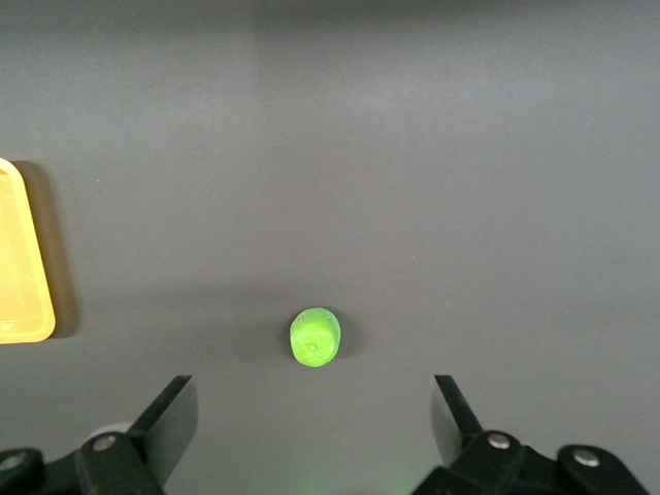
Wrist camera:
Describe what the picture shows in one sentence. A small bright green rounded object sits on a plain grey surface in front of two black gripper fingers, with part of a yellow tray visible at the left edge.
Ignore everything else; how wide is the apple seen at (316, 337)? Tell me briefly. A grasp on the apple seen at (316, 337) requires a jaw opening of about 7.2 centimetres.
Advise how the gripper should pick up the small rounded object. Centre the open fingers on either side of it and close them gently so that it doesn't roll away.
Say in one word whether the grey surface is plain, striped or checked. Plain
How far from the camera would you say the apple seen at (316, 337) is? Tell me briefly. The distance between the lens and the apple seen at (316, 337) is 53.4 centimetres.
